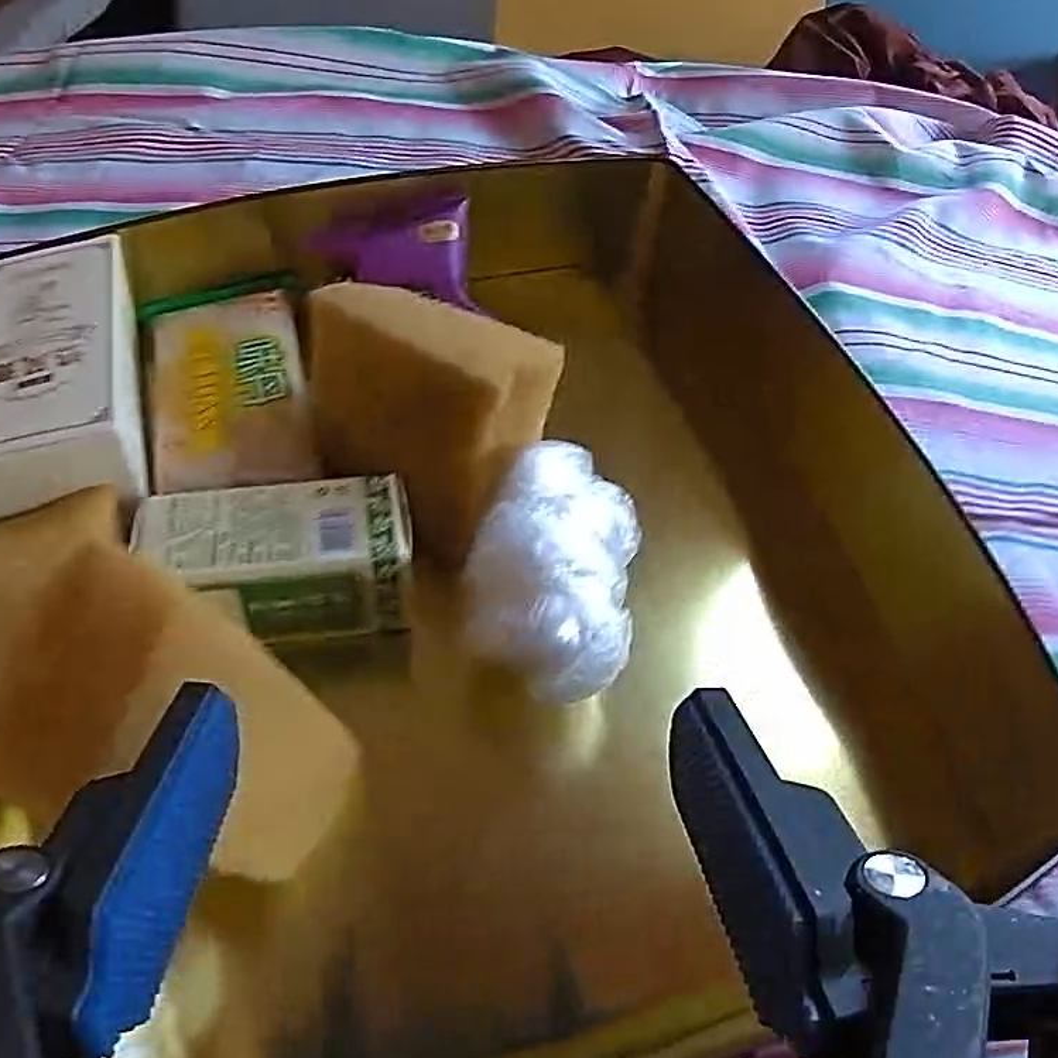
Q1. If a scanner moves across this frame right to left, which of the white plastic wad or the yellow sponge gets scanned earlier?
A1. the white plastic wad

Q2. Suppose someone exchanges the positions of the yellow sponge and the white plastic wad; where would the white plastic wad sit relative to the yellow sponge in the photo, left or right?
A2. left

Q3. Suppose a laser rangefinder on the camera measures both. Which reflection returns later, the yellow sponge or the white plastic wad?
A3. the white plastic wad

